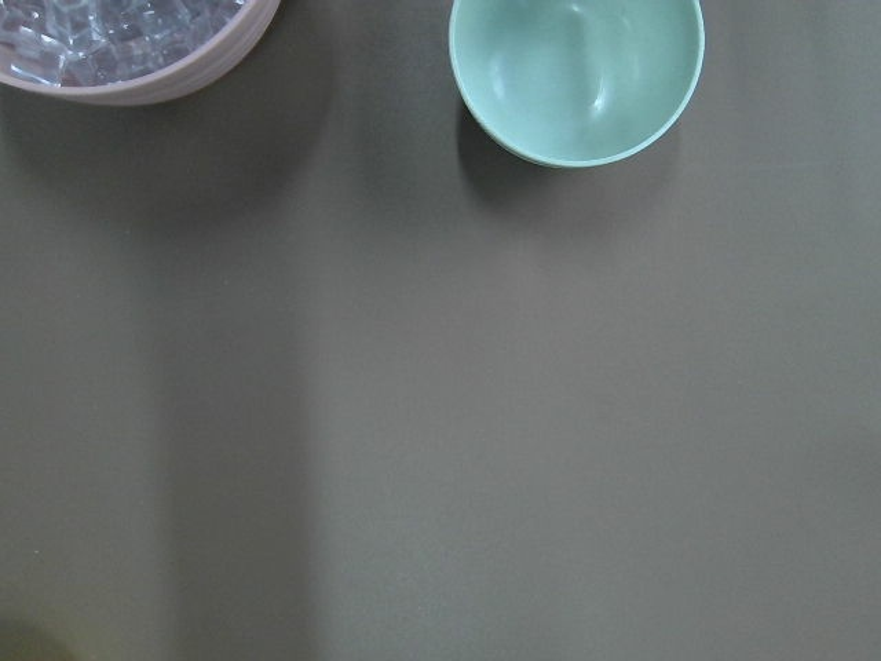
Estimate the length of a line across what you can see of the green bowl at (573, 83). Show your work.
Real size: about 12.6 cm
Opposite edges: (457, 83), (695, 83)
Size in pixels = 695 - 457 = 238 px
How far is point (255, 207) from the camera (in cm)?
38.7
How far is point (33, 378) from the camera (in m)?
0.384
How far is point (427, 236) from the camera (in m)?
0.390
